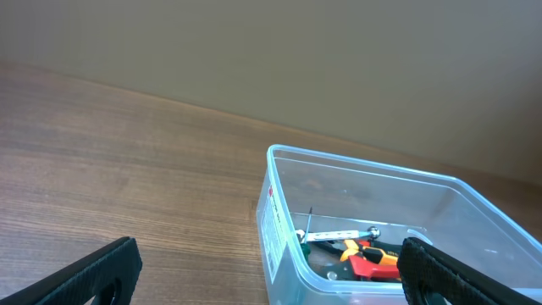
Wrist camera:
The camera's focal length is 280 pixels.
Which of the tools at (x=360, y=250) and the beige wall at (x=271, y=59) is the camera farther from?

The beige wall.

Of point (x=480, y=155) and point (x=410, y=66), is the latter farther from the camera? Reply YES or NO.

NO.

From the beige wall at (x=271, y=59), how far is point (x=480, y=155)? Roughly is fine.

635 mm.

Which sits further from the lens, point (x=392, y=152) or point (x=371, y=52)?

Point (x=392, y=152).

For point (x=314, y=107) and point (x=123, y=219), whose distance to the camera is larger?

Point (x=314, y=107).

